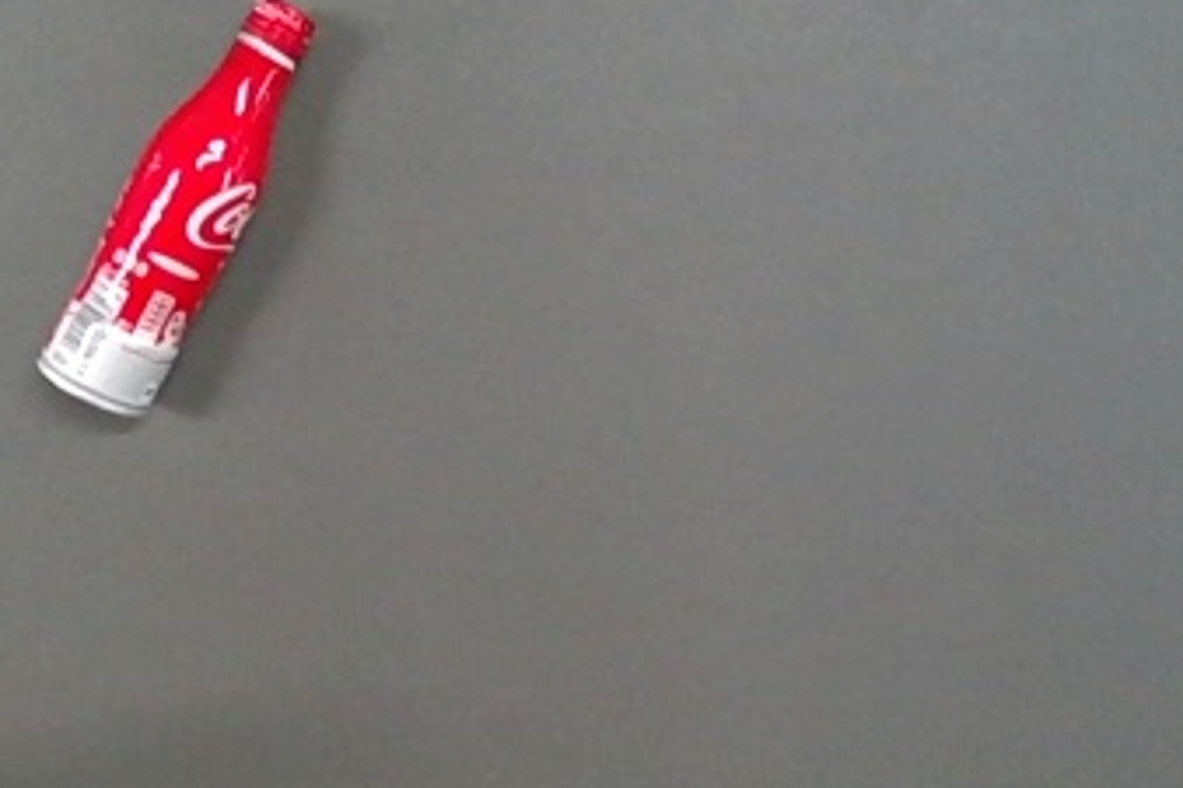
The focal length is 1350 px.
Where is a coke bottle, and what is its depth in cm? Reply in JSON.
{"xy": [194, 187], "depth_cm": 55.6}
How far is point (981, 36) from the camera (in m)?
0.588
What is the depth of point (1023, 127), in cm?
59.5
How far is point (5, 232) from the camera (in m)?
0.610
